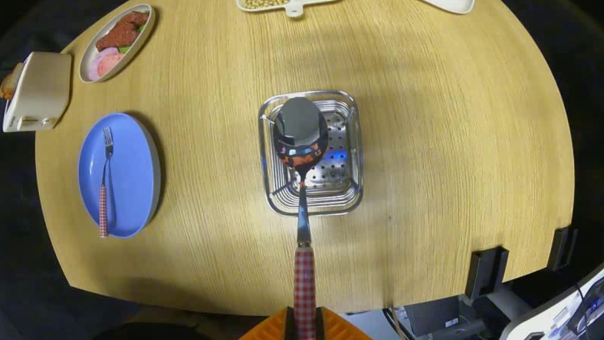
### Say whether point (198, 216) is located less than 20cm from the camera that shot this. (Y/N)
N

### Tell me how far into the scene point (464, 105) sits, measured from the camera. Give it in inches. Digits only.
9.6

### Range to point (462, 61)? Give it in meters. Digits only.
0.241

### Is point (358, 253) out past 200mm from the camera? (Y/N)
Y

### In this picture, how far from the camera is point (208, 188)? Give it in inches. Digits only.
11.9

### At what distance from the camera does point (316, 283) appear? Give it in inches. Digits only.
11.2

